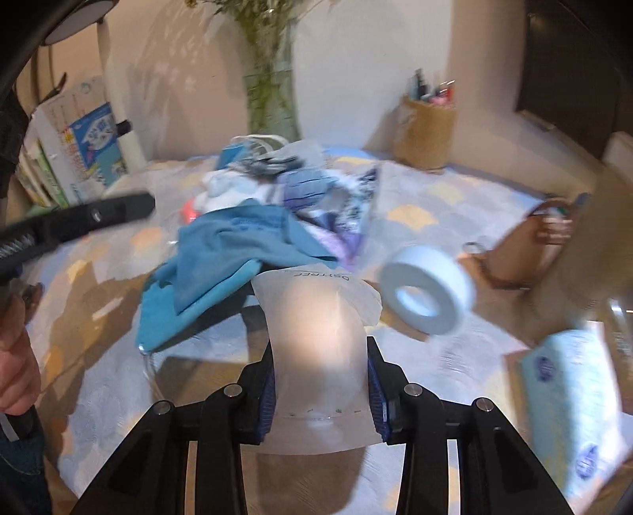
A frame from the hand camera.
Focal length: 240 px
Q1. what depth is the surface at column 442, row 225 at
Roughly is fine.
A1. The camera is 249 millimetres from the surface at column 442, row 225.

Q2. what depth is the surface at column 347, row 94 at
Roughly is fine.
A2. The camera is 322 millimetres from the surface at column 347, row 94.

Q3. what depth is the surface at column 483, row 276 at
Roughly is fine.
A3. The camera is 202 millimetres from the surface at column 483, row 276.

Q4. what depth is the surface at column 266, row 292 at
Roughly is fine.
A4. The camera is 106 millimetres from the surface at column 266, row 292.

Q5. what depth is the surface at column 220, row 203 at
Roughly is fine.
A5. The camera is 200 millimetres from the surface at column 220, row 203.

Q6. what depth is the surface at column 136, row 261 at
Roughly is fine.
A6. The camera is 227 millimetres from the surface at column 136, row 261.

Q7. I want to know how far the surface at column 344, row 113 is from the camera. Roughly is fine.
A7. Depth: 351 millimetres.

